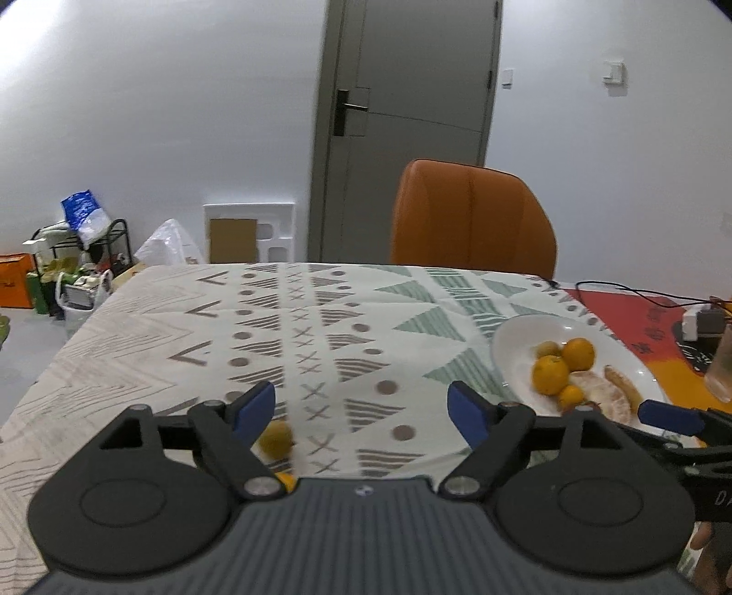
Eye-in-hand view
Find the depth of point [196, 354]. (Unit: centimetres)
The camera is 29.4 centimetres from point [196, 354].
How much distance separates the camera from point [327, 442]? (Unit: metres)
About 0.237 metres.
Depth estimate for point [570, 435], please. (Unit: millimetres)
74 millimetres.
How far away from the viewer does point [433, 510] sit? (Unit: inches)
Roughly 2.1 inches.
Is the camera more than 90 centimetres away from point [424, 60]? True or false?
True
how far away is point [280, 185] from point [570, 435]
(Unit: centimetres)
Approximately 166.9 centimetres.
